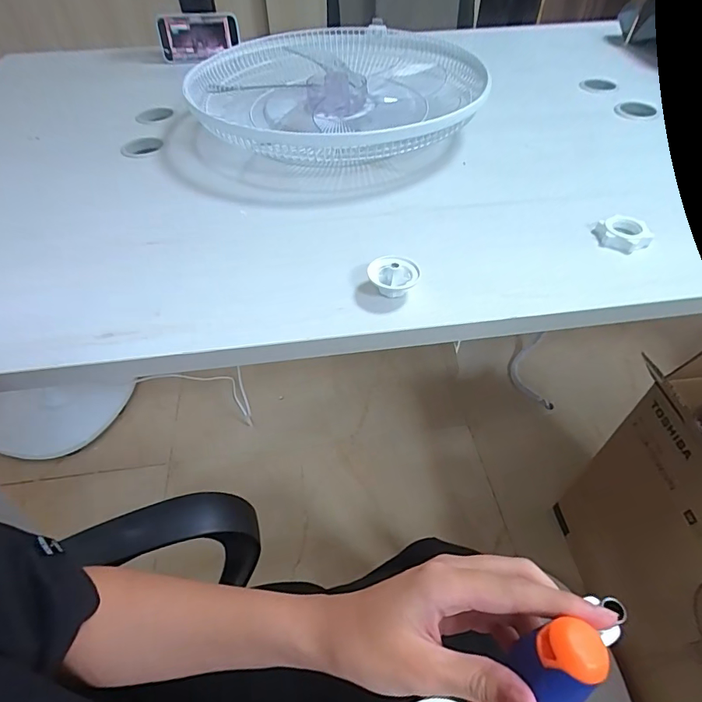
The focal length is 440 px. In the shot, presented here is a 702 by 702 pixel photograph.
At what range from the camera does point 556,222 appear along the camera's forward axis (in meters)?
0.518

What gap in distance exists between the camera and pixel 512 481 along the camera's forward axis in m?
1.057

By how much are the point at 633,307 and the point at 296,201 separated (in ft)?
1.315

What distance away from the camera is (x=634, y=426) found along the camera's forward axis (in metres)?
0.730

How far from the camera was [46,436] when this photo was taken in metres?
1.203

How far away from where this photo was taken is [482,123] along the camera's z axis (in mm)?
668

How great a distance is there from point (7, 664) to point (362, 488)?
2.990 ft

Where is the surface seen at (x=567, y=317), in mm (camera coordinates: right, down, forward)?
(210, -32, 426)

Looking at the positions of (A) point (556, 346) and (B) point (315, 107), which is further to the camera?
(A) point (556, 346)

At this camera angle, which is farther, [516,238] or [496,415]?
[496,415]

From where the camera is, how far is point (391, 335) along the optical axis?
1.356ft

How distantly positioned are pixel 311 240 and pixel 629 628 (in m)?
0.834

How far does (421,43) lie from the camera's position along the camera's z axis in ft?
2.422

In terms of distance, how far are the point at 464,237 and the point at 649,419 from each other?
0.459 metres

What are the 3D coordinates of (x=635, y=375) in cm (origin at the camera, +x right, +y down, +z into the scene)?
(71.9, 6.2, 111.2)

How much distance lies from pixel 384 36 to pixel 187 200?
1.585ft

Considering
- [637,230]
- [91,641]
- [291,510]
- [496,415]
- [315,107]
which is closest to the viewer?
[91,641]

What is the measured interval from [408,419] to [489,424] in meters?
0.220

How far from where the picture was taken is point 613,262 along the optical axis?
18.34 inches

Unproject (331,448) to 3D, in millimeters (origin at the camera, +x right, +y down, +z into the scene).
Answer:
(-50, 258, 1162)

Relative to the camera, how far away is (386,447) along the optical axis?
1157mm

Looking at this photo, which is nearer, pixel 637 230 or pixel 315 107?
pixel 637 230

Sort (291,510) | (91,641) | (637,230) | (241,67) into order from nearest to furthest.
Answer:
(91,641) < (637,230) < (241,67) < (291,510)
